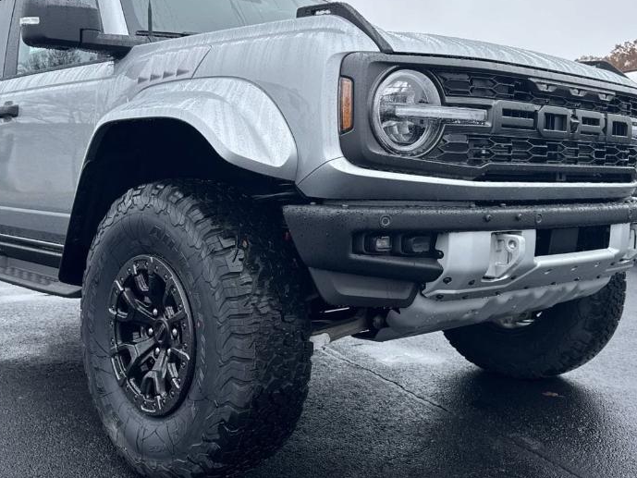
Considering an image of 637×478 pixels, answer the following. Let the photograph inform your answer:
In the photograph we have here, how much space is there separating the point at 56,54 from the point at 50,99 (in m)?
0.29

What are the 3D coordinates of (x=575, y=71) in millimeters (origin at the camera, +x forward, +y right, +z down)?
(2767, 901, -588)

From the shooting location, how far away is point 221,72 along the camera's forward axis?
8.34 feet

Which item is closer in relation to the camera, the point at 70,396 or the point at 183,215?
the point at 183,215

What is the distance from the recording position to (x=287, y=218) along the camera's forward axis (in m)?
2.27

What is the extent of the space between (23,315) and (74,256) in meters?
2.58

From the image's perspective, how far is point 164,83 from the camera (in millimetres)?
2731

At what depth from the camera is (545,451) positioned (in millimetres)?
2987

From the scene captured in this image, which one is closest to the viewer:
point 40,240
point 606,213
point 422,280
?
point 422,280

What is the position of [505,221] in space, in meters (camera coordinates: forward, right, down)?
(2.32, 0.55, -0.05)

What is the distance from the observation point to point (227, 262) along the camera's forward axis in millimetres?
2307

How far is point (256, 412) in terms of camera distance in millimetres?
2288

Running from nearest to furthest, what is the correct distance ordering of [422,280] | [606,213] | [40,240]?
[422,280], [606,213], [40,240]

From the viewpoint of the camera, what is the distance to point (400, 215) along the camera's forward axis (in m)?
2.18

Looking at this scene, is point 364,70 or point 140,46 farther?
point 140,46

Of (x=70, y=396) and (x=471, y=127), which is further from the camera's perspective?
(x=70, y=396)

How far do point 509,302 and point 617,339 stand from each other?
8.41 feet

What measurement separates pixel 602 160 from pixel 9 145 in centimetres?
265

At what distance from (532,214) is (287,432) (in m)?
1.00

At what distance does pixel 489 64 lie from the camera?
2.40 meters

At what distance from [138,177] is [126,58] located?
1.54 ft

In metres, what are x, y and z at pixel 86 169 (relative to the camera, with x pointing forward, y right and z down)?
(2.91, -0.88, -0.26)

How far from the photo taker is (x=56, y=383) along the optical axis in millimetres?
3751
